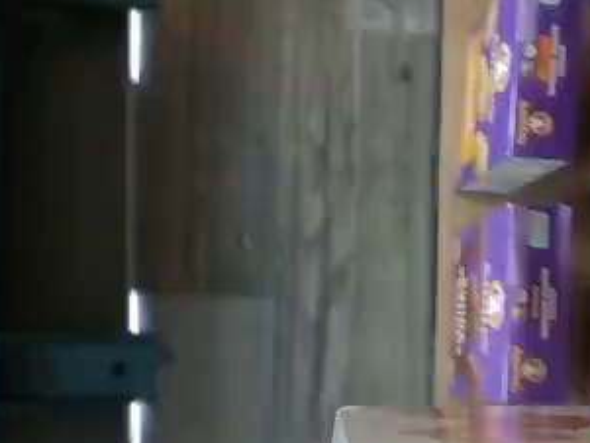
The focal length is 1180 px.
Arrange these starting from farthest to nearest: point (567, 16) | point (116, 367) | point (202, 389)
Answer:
point (202, 389), point (567, 16), point (116, 367)

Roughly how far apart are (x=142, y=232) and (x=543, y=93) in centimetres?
41.0

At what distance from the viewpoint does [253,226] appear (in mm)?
1077

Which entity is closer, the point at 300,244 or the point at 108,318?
the point at 108,318

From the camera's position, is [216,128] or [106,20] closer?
[106,20]

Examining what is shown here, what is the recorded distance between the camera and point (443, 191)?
3.359 feet

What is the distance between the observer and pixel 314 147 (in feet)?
3.57

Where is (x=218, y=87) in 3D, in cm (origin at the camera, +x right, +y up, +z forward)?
(-6.9, 12.2, 108.9)

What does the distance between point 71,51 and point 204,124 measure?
338 millimetres

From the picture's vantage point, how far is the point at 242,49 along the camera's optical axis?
109.5cm

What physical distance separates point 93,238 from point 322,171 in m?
0.38

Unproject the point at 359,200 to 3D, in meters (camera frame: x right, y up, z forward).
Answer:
(0.059, 0.019, 1.084)

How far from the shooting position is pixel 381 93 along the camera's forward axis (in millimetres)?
1097

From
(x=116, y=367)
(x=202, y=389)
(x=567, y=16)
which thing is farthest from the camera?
(x=202, y=389)

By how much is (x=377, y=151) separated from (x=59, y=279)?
0.43 metres

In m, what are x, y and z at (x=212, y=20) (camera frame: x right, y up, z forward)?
(-0.074, 0.183, 1.097)

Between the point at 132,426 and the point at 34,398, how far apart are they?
2.82 inches

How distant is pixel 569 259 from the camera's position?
2.661 ft

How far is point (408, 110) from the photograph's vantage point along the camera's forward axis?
3.597ft

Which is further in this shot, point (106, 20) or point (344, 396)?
point (344, 396)

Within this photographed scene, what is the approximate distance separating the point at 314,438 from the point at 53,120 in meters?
0.43

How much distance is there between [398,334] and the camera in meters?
1.07

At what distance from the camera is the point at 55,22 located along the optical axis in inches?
29.59
